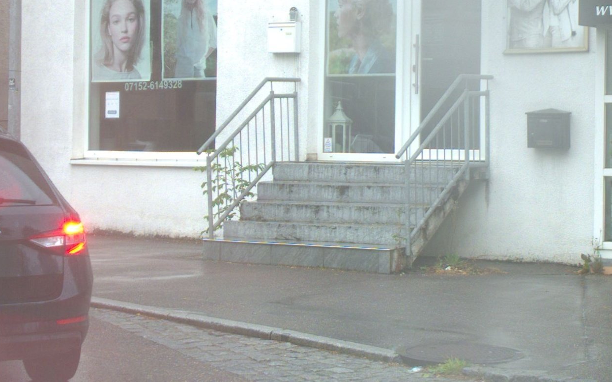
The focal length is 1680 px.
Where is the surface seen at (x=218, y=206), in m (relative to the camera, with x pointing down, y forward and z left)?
(0.17, 18.46, 0.95)

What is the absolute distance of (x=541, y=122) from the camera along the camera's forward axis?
53.0ft

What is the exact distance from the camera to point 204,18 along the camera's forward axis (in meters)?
18.8

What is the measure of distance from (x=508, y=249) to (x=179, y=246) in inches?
162

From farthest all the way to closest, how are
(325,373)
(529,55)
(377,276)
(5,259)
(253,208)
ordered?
(253,208)
(529,55)
(377,276)
(325,373)
(5,259)

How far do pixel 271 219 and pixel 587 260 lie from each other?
3108mm

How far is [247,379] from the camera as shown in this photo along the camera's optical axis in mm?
9708

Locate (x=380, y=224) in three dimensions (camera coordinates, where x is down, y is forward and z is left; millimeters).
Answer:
(314, 15847, -698)

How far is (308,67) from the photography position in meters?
17.7

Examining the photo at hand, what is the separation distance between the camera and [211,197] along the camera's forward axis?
1849cm

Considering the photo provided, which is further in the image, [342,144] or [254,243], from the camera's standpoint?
[342,144]

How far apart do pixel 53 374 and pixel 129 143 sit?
1317 centimetres

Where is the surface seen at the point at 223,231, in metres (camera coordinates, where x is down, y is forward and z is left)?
(0.43, 18.41, 0.90)

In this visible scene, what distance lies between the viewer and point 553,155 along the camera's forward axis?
1609 centimetres

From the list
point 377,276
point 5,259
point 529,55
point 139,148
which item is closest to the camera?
point 5,259

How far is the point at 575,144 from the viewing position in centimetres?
1579

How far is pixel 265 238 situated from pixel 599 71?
140 inches

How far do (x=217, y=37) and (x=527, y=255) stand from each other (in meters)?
4.66

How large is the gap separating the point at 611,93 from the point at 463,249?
7.39 ft

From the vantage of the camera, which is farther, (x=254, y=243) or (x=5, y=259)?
(x=254, y=243)

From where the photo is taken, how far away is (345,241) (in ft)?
51.7

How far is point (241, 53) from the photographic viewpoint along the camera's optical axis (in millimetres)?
18226

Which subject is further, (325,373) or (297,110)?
(297,110)
